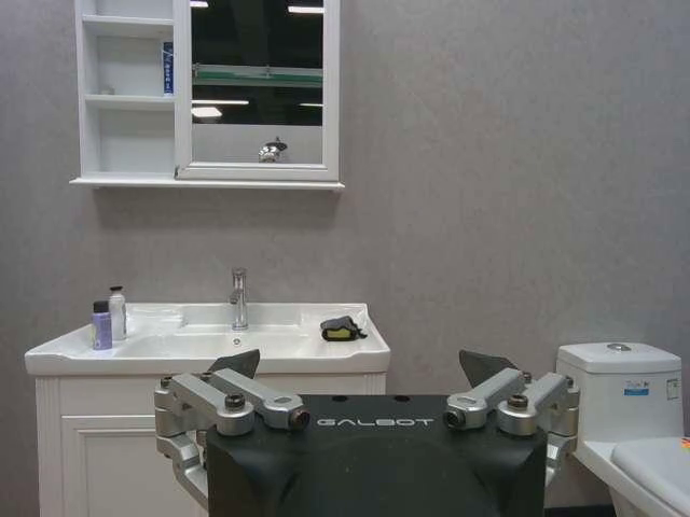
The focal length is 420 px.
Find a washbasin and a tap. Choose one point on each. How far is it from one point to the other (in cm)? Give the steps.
Washbasin: at (174, 338), depth ~ 123.9 cm
Tap: at (238, 298), depth ~ 128.5 cm
Gap across the image ~ 21.5 cm
Depth gap = 128.5 - 123.9 = 4.6 cm
Distance = sqrt(gap across the image**2 + depth gap**2) = sqrt(21.5**2 + 4.6**2) = 22.0 cm
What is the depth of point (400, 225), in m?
1.394
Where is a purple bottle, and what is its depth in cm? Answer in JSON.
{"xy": [101, 327], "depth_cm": 104.9}
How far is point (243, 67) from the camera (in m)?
1.232
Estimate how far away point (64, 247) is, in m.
1.325
